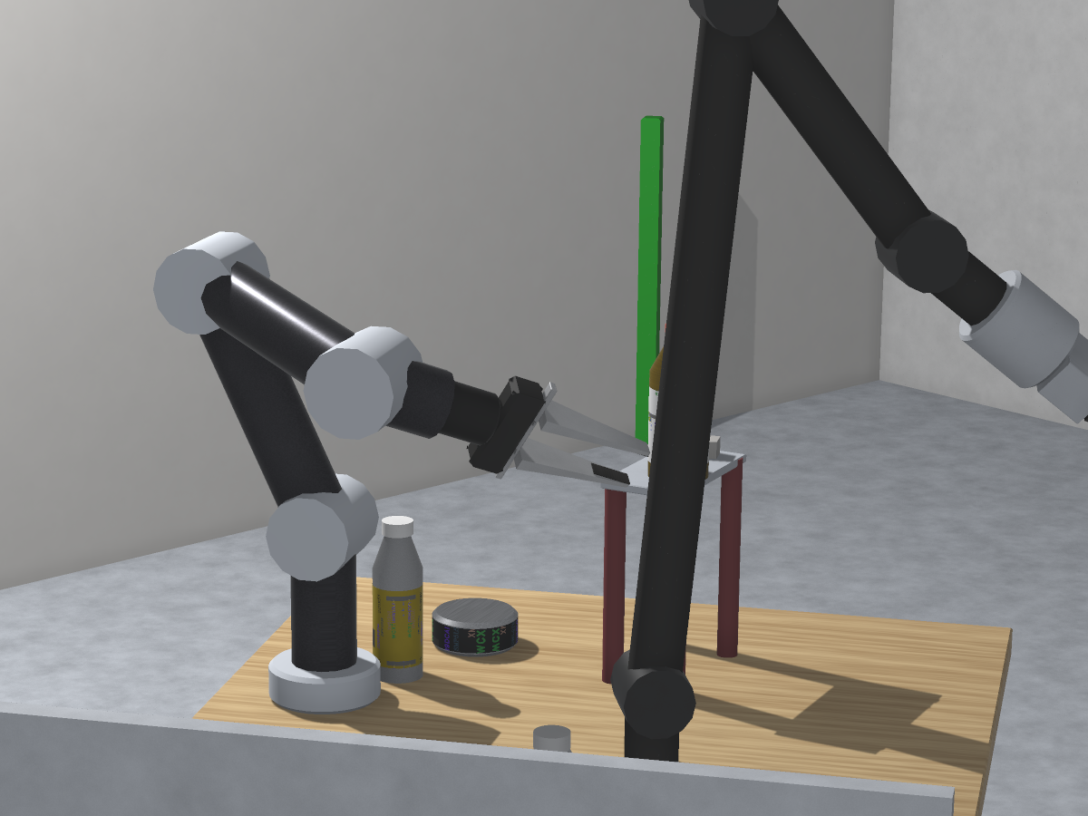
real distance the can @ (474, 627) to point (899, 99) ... 12 feet
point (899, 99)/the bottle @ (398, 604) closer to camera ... the bottle @ (398, 604)
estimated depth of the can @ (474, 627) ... 9 feet
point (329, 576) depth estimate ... 8 feet
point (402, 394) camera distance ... 8 feet
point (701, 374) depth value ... 7 feet
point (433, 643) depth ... 9 feet
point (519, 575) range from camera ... 17 feet
